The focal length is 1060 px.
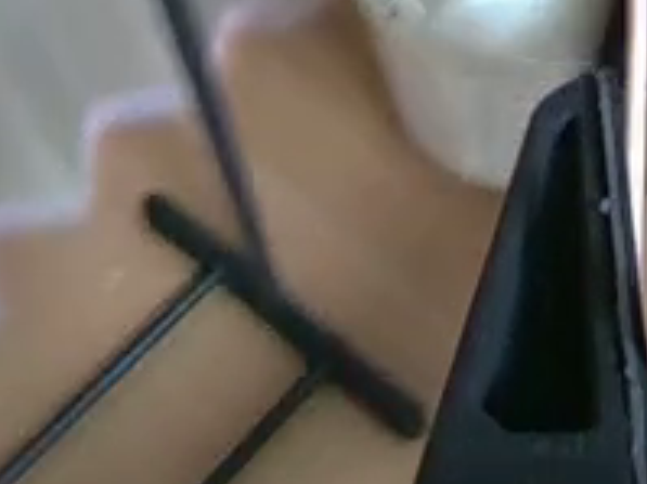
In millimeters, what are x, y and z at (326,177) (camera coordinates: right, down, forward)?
(6, -80, 1303)

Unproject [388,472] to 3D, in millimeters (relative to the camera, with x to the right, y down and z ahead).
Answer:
(71, 240, 1151)

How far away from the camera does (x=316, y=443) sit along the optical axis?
117.5 cm

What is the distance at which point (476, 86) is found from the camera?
105.6cm

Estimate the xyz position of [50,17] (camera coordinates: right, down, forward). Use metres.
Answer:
(-0.257, -0.219, 1.092)

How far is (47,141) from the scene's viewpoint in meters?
1.22

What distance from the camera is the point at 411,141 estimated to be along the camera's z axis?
131.7 centimetres

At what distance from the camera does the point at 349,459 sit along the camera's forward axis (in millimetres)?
1164

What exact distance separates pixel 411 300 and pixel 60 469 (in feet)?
1.30

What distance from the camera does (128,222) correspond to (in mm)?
1316

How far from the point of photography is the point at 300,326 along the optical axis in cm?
119.3

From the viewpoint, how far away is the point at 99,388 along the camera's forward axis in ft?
4.00

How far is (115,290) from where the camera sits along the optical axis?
1.28 meters

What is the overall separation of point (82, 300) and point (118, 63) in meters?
0.27
